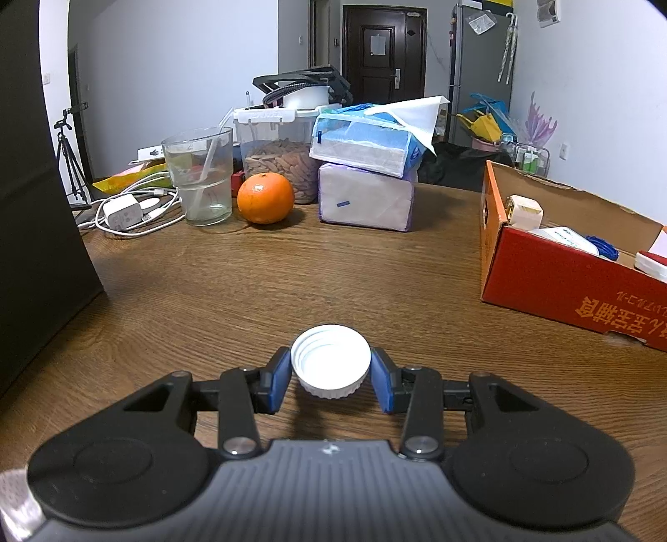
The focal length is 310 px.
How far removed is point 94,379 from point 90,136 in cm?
417.0

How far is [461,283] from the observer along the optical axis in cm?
25.7

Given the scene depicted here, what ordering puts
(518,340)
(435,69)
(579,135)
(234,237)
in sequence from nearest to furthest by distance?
(518,340) < (234,237) < (579,135) < (435,69)

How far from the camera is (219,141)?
0.30 m

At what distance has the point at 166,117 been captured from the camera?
2.41m

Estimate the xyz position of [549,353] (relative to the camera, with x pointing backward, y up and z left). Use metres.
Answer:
(-0.186, -0.056, -0.162)

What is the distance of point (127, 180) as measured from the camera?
0.41 meters

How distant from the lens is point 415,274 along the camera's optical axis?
26.7 centimetres

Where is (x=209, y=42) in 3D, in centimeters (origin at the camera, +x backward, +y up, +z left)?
(-194.8, 201.8, 104.8)

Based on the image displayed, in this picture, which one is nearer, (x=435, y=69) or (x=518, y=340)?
(x=518, y=340)

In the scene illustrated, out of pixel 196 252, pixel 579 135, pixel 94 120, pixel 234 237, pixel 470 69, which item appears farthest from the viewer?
pixel 94 120

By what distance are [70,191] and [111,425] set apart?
243.1 cm

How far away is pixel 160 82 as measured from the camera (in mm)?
2206

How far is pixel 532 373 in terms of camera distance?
0.17m

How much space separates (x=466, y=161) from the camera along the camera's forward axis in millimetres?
1279

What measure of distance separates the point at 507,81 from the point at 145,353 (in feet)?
10.10

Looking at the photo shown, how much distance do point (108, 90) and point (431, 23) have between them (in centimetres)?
413.9

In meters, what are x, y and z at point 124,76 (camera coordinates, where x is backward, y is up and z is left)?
(-2.193, 2.104, 2.166)

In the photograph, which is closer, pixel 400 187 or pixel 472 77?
pixel 400 187

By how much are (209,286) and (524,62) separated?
280.8cm

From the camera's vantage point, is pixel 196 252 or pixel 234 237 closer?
pixel 196 252

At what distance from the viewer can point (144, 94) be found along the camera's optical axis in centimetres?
229.5

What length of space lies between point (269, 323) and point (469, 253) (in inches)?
8.24
